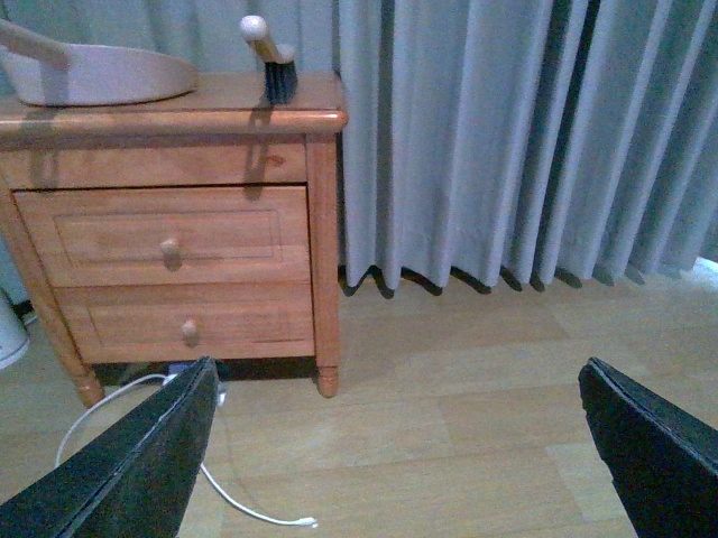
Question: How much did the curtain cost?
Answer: The photo can't show what the curtain cost, so I can't tell.

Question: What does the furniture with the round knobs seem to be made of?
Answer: It seems to be made of wood.

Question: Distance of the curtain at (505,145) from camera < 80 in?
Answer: Yes.

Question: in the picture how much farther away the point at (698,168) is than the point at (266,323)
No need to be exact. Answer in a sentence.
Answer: My estimate is 8 in.

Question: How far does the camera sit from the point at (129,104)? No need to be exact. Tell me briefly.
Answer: Close to 22 in.

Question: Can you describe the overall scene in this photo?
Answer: A brown wooden cabinet with drawers stands beside a long grey-blue curtain on a pale wood-look floor. A white cable lies on the floor in front of the cabinet, and a large pale basin-like object sits on top of it. Two dark gripper fingers reach in from the bottom of the view.

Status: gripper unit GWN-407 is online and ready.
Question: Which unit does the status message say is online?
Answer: GWN-407

